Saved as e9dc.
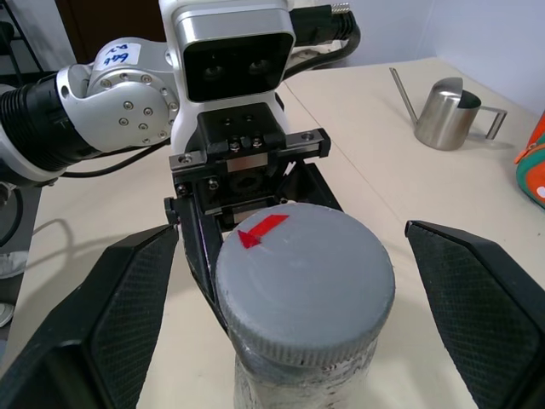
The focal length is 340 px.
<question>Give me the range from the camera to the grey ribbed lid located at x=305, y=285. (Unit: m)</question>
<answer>0.084 m</answer>
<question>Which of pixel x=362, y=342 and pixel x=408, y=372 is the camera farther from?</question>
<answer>pixel x=408, y=372</answer>
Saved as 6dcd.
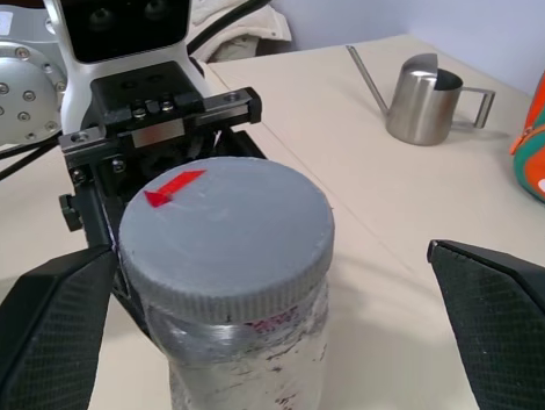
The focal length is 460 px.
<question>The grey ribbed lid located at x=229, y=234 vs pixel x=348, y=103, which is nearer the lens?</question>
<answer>the grey ribbed lid located at x=229, y=234</answer>
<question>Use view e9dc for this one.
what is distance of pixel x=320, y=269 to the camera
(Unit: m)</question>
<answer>0.087 m</answer>
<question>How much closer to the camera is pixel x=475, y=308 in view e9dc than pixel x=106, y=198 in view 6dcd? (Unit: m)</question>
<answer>0.078 m</answer>
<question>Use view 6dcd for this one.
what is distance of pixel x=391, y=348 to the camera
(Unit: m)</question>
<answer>0.323 m</answer>
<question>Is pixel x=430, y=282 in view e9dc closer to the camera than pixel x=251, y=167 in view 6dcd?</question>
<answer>yes</answer>
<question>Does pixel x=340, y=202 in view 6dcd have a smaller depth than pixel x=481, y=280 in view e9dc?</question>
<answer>no</answer>
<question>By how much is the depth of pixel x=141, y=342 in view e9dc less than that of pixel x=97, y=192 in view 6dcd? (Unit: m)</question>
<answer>0.075 m</answer>
